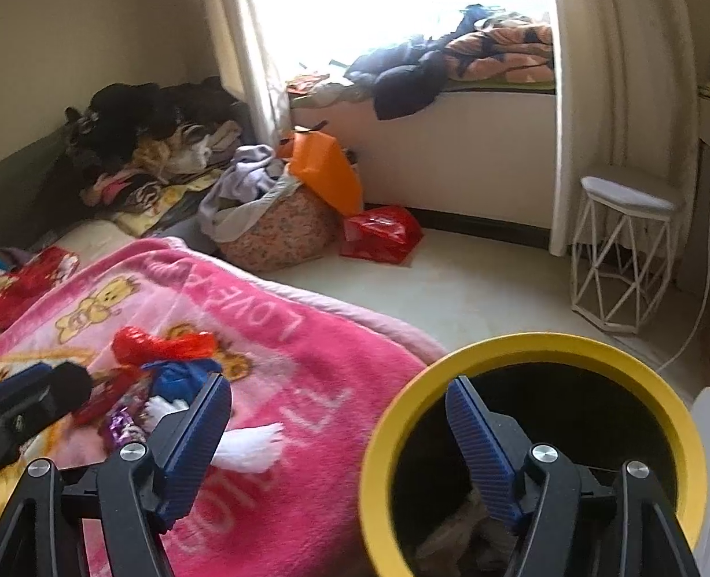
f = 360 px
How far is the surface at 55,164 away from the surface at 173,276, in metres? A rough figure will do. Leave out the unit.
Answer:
1.86
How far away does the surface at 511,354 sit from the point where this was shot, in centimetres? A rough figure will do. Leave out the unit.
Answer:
29
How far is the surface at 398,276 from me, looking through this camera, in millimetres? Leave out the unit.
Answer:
1402
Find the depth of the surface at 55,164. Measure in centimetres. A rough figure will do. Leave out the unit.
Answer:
147
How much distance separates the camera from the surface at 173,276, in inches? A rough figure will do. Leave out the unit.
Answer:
23
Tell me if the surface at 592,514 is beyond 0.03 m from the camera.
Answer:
Yes
